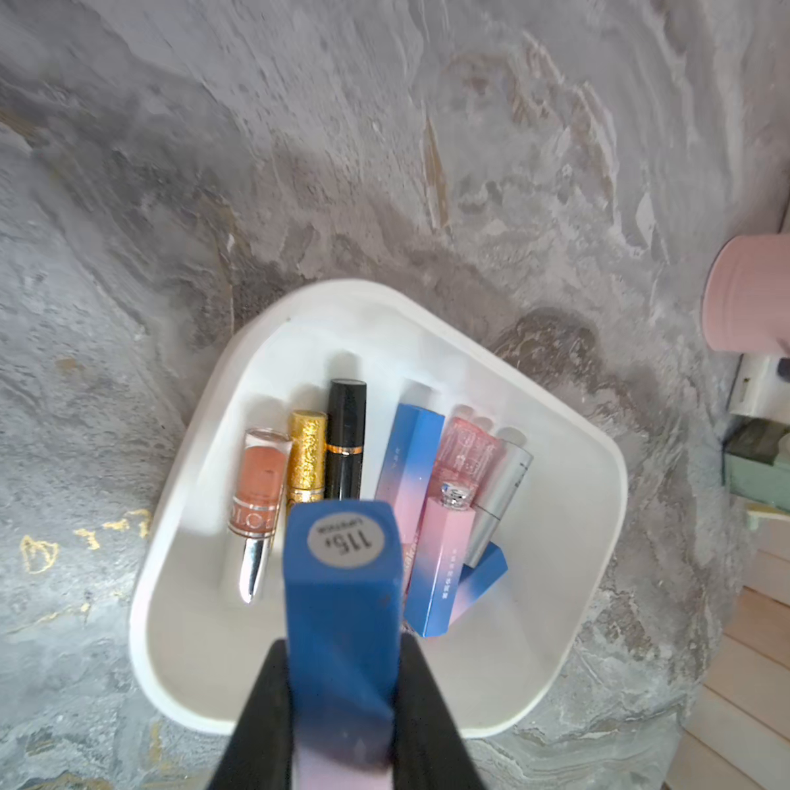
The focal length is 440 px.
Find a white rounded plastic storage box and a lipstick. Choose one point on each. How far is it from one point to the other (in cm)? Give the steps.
White rounded plastic storage box: pixel (343, 327), depth ~ 21.2 cm
Lipstick: pixel (264, 462), depth ~ 20.1 cm
Difference across the image ~ 6.9 cm
Depth difference = 21.2 - 20.1 = 1.1 cm
Total distance = sqrt(difference across the image**2 + depth difference**2) = sqrt(6.9**2 + 1.1**2) = 7.0 cm
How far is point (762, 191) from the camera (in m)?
0.37
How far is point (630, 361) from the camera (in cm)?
33.3
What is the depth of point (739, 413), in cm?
40.7
